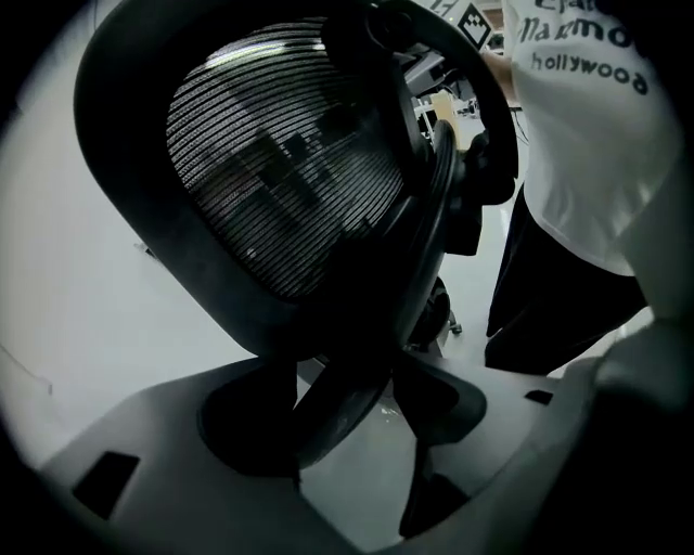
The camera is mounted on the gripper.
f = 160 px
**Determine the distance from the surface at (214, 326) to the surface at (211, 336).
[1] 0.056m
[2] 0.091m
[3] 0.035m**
1

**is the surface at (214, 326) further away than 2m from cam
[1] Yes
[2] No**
2

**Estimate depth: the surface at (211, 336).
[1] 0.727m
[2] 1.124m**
1

